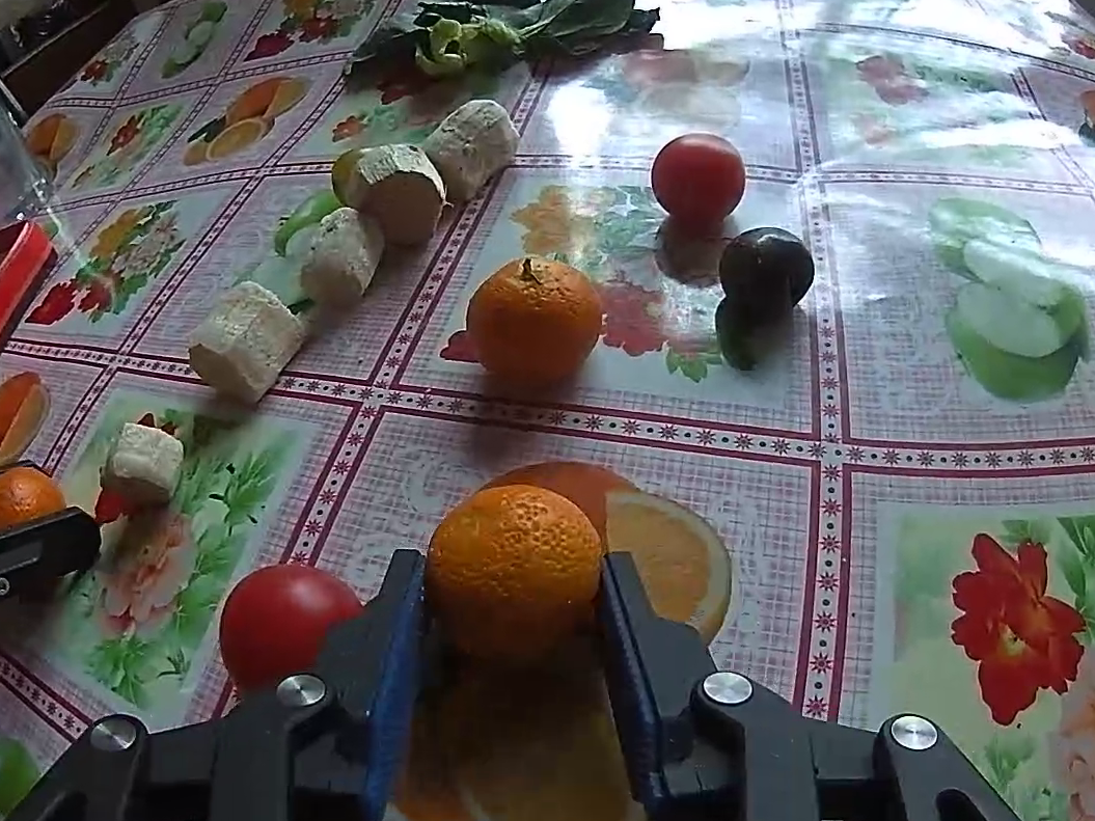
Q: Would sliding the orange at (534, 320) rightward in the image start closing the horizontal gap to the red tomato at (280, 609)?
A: no
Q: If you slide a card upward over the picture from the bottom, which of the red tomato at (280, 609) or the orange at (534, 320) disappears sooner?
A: the red tomato
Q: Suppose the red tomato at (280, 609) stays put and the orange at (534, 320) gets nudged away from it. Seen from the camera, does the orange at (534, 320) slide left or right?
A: right
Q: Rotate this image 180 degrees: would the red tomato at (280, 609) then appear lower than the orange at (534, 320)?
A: no
